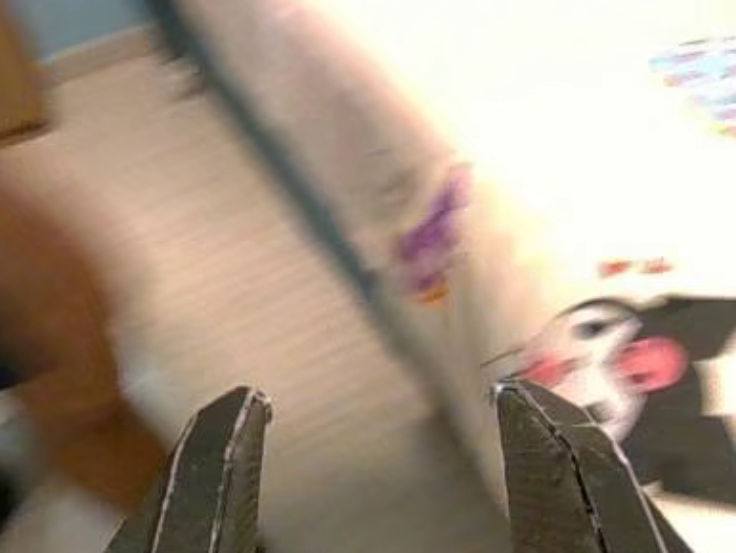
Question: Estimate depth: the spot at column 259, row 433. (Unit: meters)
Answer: 0.099

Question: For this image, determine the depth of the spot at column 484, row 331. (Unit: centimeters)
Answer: 74.2

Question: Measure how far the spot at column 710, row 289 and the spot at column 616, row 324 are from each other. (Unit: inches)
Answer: 2.9

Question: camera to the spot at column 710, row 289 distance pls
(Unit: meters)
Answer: 0.610

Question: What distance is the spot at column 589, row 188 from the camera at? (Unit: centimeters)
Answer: 69.9

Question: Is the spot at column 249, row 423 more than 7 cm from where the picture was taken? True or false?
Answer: true

